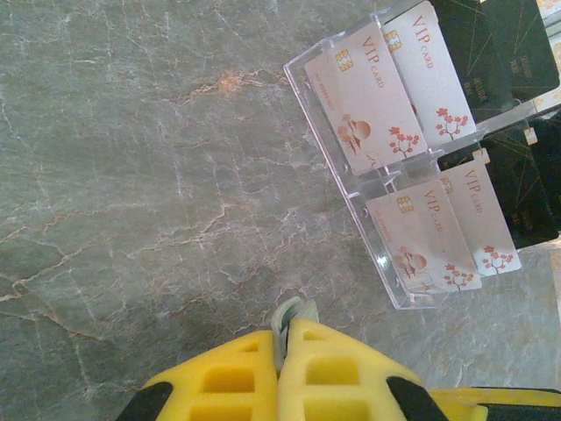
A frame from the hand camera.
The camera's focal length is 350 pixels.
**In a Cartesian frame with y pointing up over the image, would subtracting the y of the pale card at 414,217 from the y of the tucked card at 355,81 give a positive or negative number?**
positive

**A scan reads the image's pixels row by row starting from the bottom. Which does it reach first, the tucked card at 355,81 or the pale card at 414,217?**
the pale card

